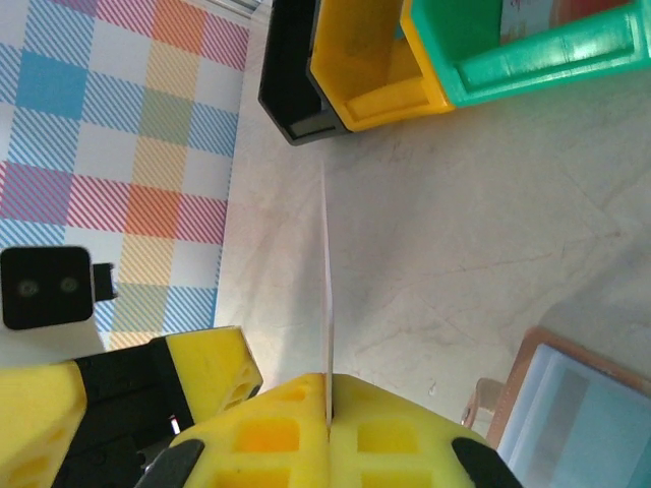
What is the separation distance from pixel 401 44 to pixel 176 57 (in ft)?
1.723

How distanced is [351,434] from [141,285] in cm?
72.7

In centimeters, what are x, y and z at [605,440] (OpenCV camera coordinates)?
(13.7, 9.4, 19.0)

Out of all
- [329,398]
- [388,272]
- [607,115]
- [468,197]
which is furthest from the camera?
[388,272]

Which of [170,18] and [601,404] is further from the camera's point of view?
[170,18]

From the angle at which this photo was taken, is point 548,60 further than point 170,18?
No

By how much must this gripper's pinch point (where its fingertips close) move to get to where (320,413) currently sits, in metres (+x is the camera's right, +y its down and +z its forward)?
(-0.001, -0.005, -0.021)

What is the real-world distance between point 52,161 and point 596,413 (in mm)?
748

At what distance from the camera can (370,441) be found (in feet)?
0.230

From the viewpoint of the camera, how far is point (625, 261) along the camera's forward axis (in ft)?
0.660

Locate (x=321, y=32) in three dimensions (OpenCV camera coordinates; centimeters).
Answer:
(0.1, -18.2, 33.8)

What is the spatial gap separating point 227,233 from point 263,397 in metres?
0.662

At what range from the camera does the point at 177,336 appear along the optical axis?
8.23 inches

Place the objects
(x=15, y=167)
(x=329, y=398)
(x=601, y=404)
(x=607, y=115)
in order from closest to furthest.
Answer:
(x=329, y=398) < (x=601, y=404) < (x=607, y=115) < (x=15, y=167)

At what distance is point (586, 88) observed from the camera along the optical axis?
226 mm

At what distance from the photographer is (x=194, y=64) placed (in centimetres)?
74.5

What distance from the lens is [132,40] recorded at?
68.7 centimetres

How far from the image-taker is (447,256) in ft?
0.975

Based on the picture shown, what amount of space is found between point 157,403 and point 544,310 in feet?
0.736

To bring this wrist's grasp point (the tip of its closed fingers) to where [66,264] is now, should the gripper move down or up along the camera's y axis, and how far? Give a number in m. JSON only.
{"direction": "up", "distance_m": 0.025}

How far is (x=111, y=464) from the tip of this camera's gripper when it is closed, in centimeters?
14.8

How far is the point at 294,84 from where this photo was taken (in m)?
0.455

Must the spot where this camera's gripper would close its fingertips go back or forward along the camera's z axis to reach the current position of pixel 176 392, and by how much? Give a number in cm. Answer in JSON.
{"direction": "forward", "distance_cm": 11.6}

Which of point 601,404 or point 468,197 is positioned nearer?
point 601,404

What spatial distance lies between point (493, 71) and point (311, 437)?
0.780 ft

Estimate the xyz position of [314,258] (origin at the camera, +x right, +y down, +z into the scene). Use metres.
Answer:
(-0.007, 0.015, 0.455)

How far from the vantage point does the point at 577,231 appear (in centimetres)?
22.2
